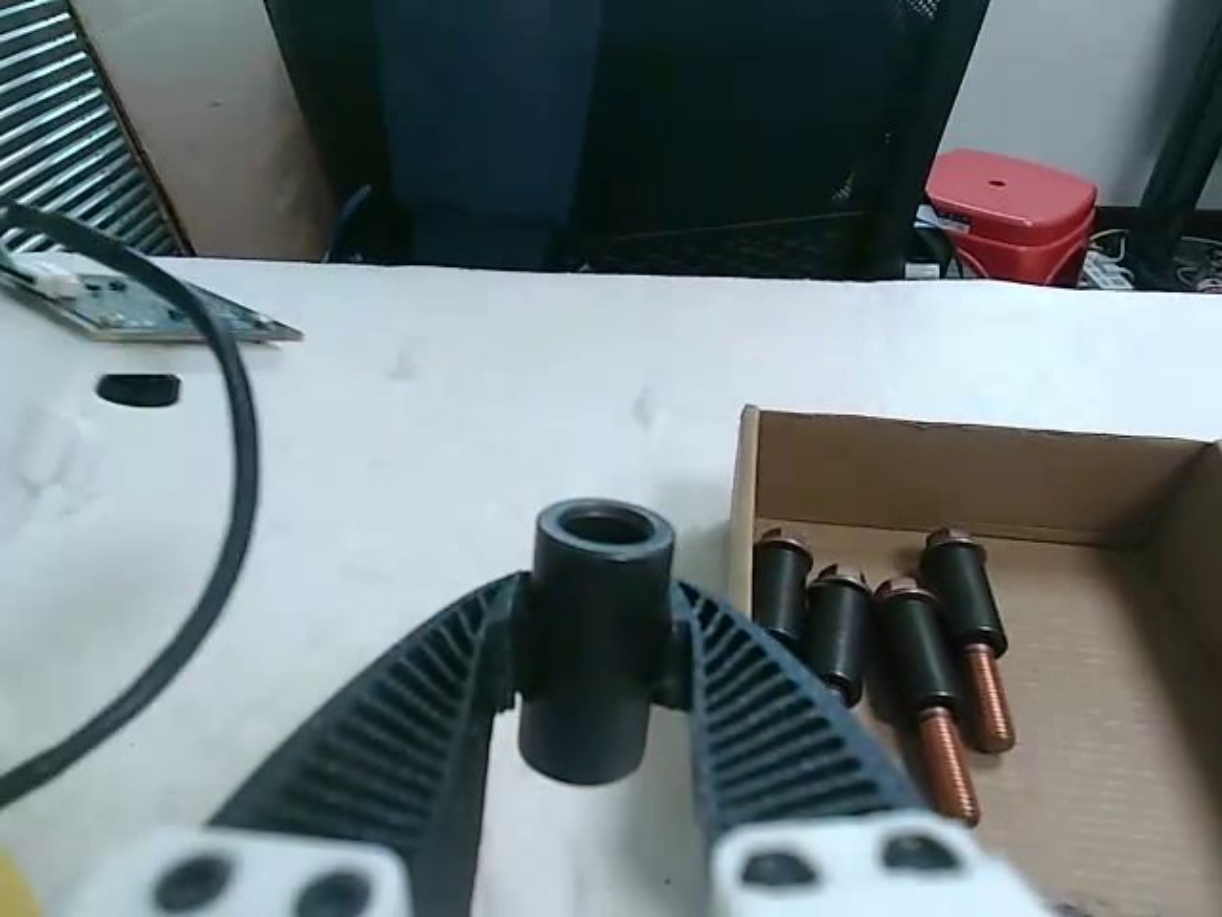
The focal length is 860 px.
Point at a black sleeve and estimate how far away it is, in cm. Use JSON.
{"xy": [598, 629], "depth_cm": 12.2}
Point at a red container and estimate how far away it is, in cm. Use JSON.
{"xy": [1009, 199], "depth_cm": 128.0}
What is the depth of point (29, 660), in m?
0.27
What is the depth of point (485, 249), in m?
0.50
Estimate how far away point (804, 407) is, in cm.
36.3
